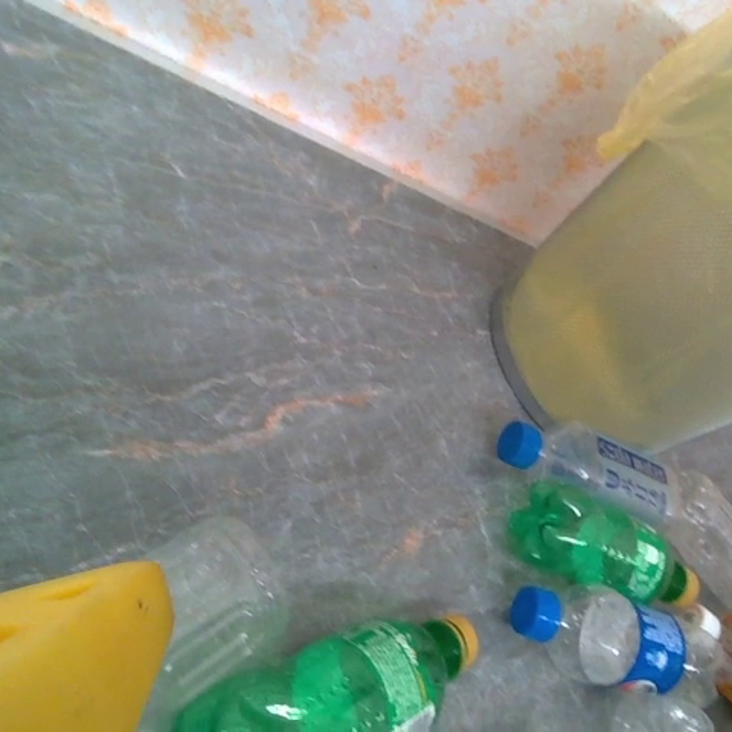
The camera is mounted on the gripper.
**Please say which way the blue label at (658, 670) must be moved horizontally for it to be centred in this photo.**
Left

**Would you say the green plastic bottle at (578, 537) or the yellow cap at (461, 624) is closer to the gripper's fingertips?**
The yellow cap

